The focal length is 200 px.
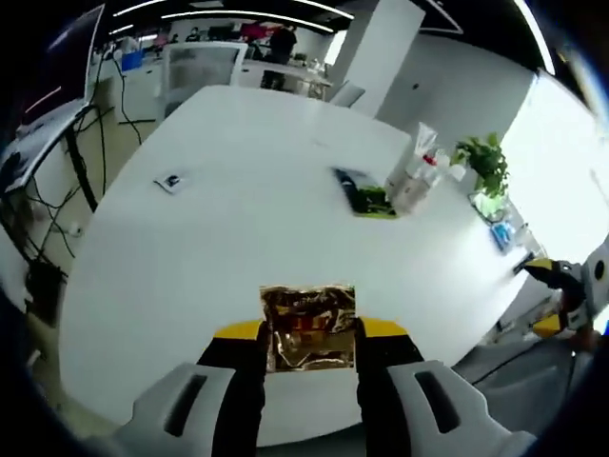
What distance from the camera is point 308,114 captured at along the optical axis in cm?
66.9

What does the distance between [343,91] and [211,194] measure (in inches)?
64.31

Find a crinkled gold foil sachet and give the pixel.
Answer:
(307,319)

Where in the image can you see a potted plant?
[485,157]

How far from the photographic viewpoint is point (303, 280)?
9.35 inches

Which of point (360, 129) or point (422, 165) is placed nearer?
point (422, 165)

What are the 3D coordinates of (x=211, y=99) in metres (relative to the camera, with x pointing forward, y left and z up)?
(0.560, 0.347, 0.463)

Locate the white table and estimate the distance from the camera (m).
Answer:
(238, 238), 0.246 m

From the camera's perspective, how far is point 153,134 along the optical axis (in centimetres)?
33.5

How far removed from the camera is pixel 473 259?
0.412 meters

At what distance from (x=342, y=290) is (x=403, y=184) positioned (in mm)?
334

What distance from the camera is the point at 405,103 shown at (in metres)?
2.547

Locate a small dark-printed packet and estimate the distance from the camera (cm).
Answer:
(171, 181), 26.7 cm

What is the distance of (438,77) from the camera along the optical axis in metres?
1.907

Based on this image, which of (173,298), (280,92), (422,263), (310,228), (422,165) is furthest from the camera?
(280,92)

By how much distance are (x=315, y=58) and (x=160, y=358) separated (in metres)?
5.958

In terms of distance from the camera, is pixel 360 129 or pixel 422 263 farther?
pixel 360 129

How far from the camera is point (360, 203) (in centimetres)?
37.3

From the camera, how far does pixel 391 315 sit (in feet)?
0.787

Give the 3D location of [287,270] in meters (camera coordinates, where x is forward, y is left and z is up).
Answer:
(0.240, 0.024, -0.052)

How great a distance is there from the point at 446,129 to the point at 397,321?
9.842 ft
